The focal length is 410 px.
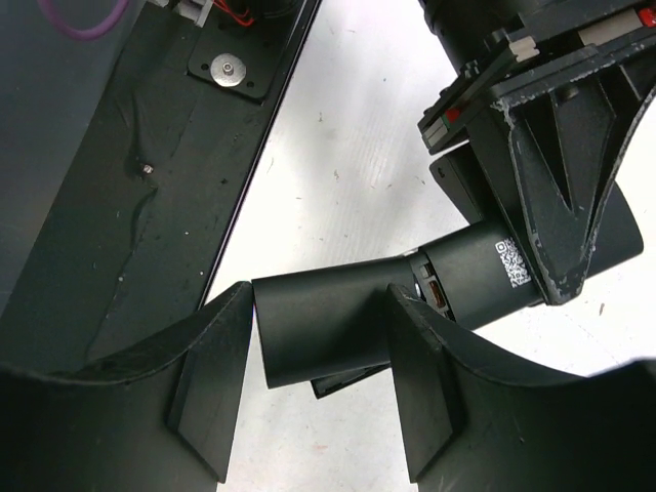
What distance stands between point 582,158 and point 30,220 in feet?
1.20

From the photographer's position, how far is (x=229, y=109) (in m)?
0.34

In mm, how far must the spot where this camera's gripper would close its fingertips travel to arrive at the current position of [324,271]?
11

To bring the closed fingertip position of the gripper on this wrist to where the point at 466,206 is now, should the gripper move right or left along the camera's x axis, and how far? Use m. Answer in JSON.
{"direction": "right", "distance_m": 0.067}

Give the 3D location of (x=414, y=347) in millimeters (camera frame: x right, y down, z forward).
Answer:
(23, 27, 106)

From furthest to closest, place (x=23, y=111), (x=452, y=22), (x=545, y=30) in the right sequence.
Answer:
(x=23, y=111), (x=452, y=22), (x=545, y=30)

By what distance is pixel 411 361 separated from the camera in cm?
10.9

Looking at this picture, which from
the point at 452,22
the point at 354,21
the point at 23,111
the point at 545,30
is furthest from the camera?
the point at 354,21

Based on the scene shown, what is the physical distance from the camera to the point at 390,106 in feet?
1.20

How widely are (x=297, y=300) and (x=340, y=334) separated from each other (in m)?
0.02

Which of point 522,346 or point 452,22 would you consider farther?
point 522,346

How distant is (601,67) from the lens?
0.479ft

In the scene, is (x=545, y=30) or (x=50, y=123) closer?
(x=545, y=30)

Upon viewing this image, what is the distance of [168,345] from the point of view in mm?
87

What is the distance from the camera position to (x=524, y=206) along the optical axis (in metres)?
0.15

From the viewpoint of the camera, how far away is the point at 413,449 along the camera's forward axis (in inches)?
4.21

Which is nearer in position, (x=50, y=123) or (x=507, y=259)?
(x=507, y=259)

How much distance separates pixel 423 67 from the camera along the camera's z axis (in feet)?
1.23

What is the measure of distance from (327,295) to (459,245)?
0.185ft

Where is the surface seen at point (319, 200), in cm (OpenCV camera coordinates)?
(-0.6, -3.8, 34.7)

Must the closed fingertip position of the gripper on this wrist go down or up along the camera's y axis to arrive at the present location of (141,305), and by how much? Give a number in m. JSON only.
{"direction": "down", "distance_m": 0.029}

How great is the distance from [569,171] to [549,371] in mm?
110

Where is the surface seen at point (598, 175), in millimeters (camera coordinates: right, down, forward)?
(107, -27, 157)

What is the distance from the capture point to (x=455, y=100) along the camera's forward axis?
16.6 cm

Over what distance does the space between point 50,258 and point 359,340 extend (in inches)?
10.93

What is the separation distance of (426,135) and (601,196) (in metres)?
0.08

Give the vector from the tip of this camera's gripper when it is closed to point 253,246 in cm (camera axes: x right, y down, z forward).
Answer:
(-5.7, -1.7, 18.5)
